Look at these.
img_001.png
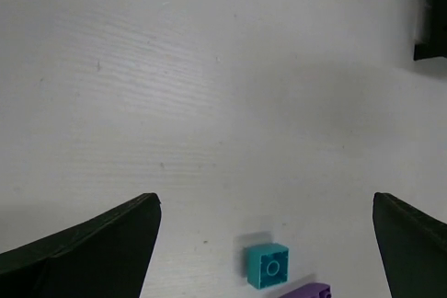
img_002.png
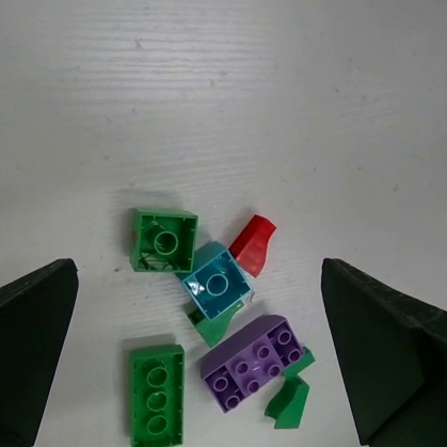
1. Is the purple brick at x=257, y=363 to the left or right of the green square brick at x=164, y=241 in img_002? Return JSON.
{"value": "right"}
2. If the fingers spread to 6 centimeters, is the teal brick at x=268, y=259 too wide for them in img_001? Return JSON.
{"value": false}
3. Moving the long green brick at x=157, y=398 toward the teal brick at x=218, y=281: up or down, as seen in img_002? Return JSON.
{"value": "up"}
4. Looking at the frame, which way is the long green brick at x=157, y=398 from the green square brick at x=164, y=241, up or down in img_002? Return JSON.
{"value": "down"}
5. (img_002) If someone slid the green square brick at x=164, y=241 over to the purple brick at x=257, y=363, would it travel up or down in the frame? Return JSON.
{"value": "down"}
